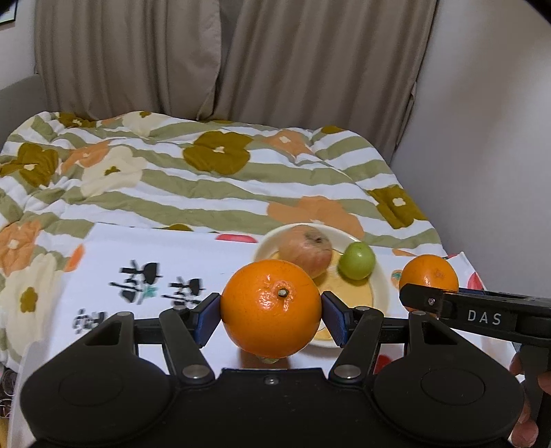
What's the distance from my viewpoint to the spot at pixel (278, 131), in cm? 115.2 cm
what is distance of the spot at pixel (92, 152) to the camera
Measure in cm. 80.4 cm
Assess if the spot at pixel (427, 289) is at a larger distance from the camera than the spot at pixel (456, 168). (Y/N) N
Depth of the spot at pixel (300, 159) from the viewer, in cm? 100.2 cm
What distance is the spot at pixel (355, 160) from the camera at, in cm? 102.0 cm
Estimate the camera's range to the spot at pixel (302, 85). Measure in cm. 112.6 cm
